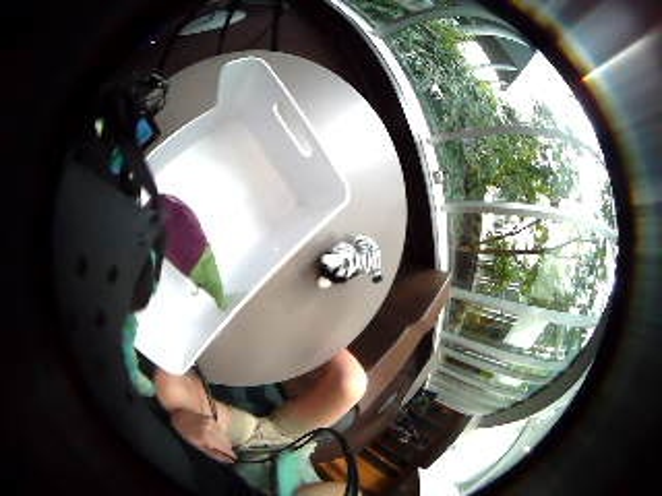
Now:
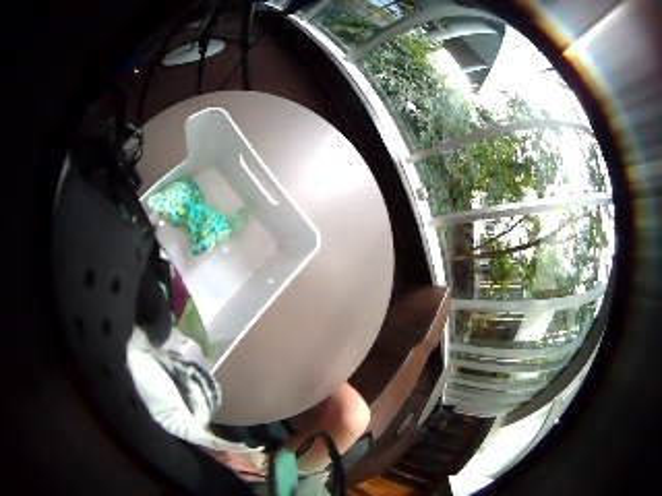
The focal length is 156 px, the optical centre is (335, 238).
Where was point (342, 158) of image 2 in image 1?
[367, 126]
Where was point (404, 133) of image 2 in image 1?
[427, 114]
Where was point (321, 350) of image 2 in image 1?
[327, 313]
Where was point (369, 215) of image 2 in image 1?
[387, 187]
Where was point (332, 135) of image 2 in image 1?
[361, 102]
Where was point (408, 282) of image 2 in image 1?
[412, 262]
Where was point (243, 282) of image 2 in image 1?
[261, 235]
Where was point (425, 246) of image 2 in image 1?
[433, 230]
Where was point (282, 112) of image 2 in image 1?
[311, 75]
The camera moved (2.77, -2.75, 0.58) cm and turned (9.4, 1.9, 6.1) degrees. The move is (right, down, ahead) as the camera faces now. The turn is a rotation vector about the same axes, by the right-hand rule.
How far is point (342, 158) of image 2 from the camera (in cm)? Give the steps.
Same point in image 1: (367, 126)
Lens distortion: too large to triangulate
Estimated depth ≈ 46.2 cm
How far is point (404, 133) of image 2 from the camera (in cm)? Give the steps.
Same point in image 1: (427, 114)
Lens distortion: too large to triangulate
Estimated depth ≈ 129.3 cm
